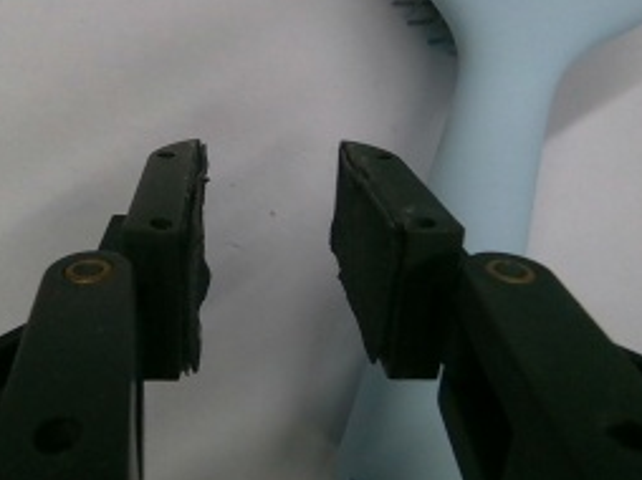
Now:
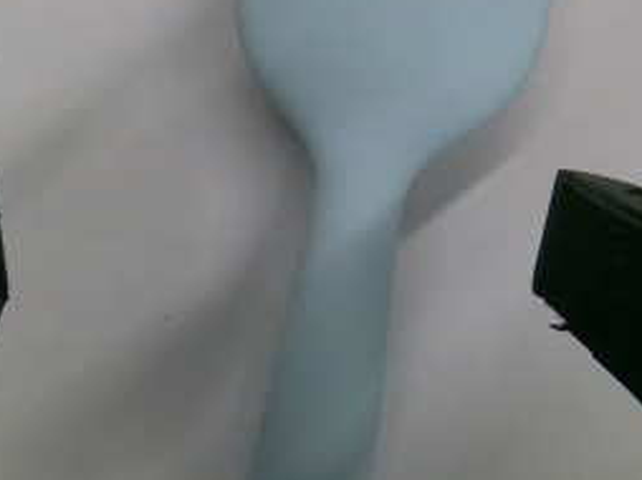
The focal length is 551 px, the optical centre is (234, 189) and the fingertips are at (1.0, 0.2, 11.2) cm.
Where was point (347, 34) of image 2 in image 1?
out of view
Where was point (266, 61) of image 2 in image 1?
out of view
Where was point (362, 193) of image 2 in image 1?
[518, 78]
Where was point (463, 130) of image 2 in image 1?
[623, 24]
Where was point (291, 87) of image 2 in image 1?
out of view
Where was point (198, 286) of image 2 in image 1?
[307, 184]
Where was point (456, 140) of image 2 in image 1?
[613, 33]
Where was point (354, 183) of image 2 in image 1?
[509, 68]
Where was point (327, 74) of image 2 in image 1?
out of view
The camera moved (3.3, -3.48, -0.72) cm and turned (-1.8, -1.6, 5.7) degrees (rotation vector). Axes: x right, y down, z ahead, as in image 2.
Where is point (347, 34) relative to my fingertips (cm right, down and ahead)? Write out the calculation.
Same point in image 1: out of view, so can't triangulate
Depth ≈ 12.3 cm
Right of the camera = (x − centre x) × depth ÷ focal length = (347 − 234) × 12.3 ÷ 551 = 2.5 cm
Down from the camera = (y − centre y) × depth ÷ focal length = (34 − 189) × 12.3 ÷ 551 = -3.5 cm
Offset = (right, down, depth) − fingertips = (2.5, -3.5, 12.3) − (1.0, 0.2, 11.2) = (1.5, -3.7, 1.1) cm
Would closing now pinch that exact spot? no
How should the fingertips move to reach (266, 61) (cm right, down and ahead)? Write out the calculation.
Same point in image 1: out of view, so can't triangulate
Depth ≈ 12.8 cm
Right of the camera = (x − centre x) × depth ÷ focal length = (266 − 234) × 12.8 ÷ 551 = 0.7 cm
Down from the camera = (y − centre y) × depth ÷ focal length = (61 − 189) × 12.8 ÷ 551 = -3.0 cm
Offset = (right, down, depth) − fingertips = (0.7, -3.0, 12.8) − (1.0, 0.2, 11.2) = (-0.3, -3.2, 1.6) cm
Would closing now pinch that exact spot? no
